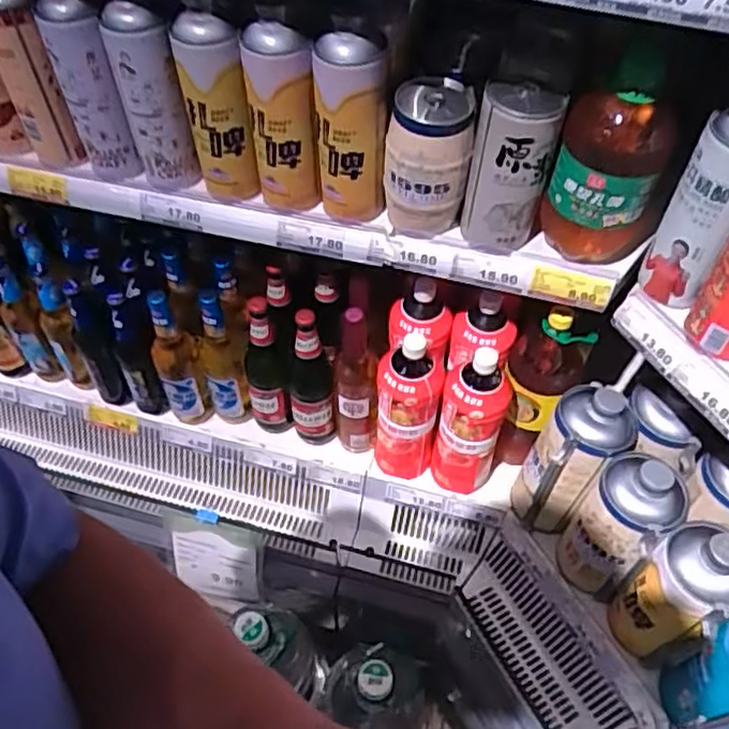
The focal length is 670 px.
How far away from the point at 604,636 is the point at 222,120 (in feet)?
2.749

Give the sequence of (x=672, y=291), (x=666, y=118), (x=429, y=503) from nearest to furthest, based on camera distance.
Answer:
(x=666, y=118), (x=672, y=291), (x=429, y=503)

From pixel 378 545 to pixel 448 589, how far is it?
146 mm

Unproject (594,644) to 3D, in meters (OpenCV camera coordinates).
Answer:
(0.319, 0.388, 0.932)

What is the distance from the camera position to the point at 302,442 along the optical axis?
1129mm

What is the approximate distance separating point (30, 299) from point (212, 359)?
30.9 cm

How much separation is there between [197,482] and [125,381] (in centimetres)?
21.4

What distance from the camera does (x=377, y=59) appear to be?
2.237 feet

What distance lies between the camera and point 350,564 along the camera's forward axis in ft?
3.450

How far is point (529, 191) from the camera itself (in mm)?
729

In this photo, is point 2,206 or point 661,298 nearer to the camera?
point 661,298

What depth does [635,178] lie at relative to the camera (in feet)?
2.220

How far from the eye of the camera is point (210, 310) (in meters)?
0.974

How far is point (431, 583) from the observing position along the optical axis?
3.388ft

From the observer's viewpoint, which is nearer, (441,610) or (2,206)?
(441,610)

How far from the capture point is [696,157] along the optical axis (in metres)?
0.630

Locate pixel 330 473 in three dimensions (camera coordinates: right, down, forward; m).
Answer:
(-0.055, 0.177, 1.091)

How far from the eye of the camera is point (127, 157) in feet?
2.869

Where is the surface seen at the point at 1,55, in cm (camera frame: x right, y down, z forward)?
(-44.1, -37.6, 81.6)

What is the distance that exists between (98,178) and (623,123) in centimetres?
66.6

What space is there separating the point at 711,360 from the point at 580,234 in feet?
0.649

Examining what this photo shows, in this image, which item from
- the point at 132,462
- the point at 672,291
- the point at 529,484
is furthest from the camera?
the point at 132,462

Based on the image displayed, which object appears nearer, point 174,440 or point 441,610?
point 441,610
